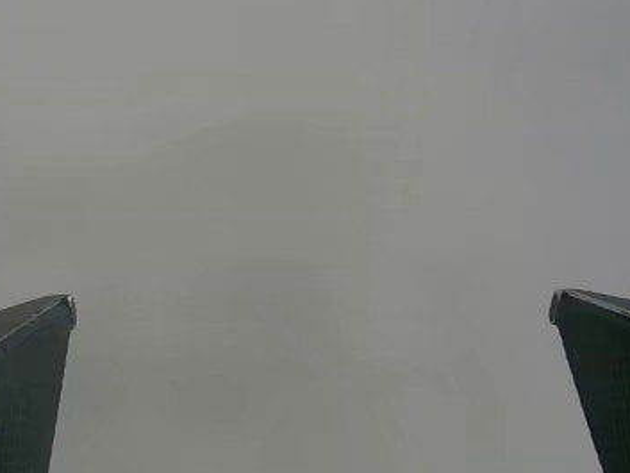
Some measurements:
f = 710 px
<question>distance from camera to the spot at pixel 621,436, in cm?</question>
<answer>8.6</answer>
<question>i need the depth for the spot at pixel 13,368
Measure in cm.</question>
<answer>7.3</answer>
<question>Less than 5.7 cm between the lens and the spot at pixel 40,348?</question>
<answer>No</answer>
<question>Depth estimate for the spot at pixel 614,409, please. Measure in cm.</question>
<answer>8.8</answer>
